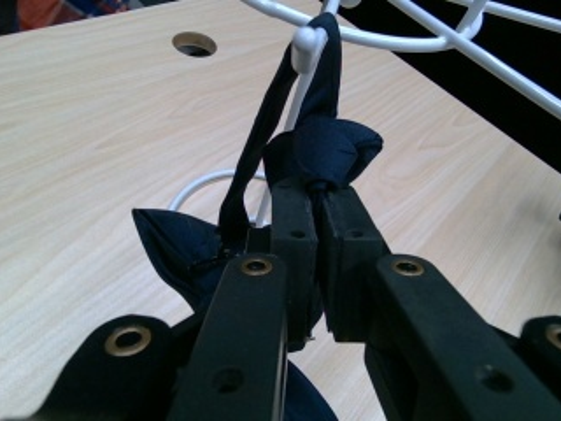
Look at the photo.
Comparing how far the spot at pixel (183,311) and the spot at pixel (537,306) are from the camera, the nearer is the spot at pixel (183,311).
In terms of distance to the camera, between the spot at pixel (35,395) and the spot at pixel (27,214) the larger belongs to the spot at pixel (27,214).
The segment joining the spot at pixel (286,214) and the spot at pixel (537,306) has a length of 33.8 centimeters.
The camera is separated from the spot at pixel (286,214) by 9.4 centimeters.
